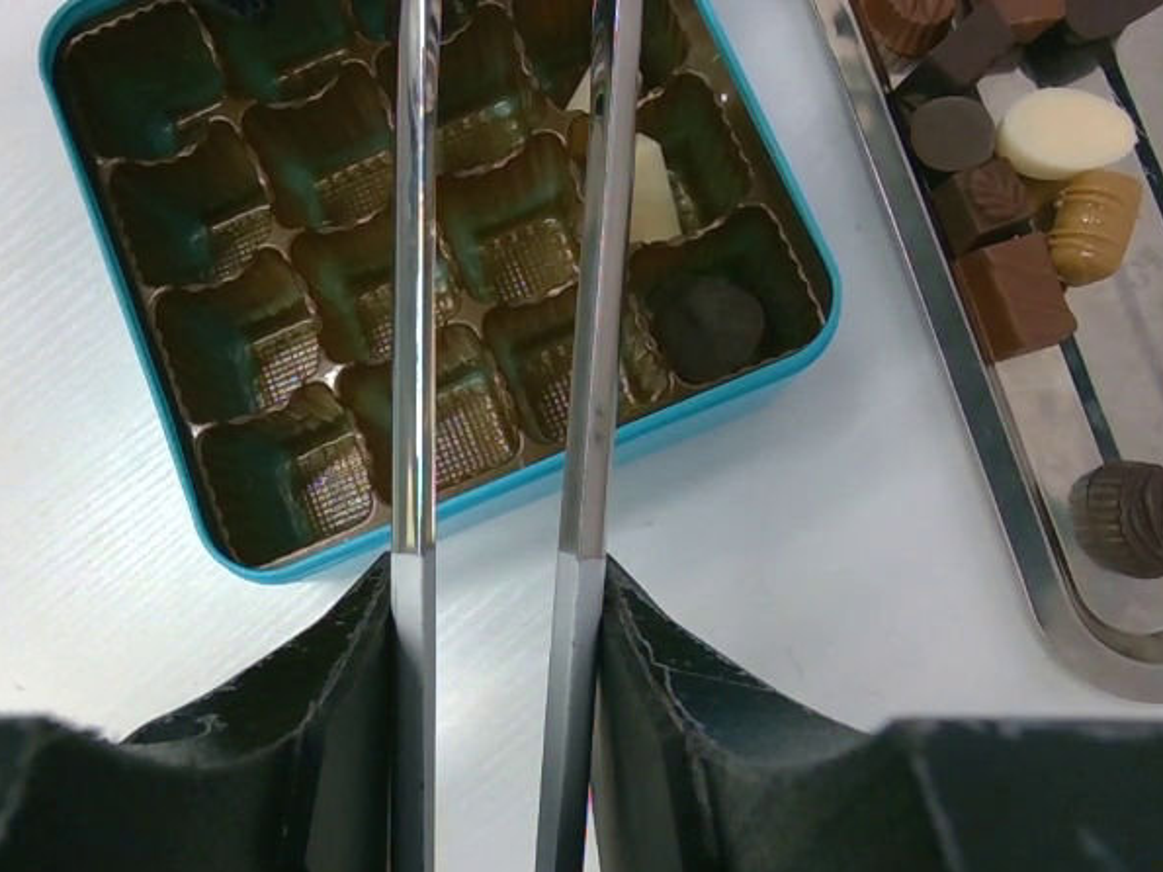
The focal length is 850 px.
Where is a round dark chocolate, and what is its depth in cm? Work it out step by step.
Position in the image: (1134, 509)
Opposite edges: (1136, 462), (1136, 577)
Apparent size = 577 - 462 = 115 px
Physical size ≈ 3.4 cm
Depth = focal length · physical size / apparent size = 850 · 3.4 / 115 = 25.1 cm
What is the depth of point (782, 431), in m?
0.271
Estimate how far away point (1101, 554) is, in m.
0.255
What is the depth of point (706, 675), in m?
0.090
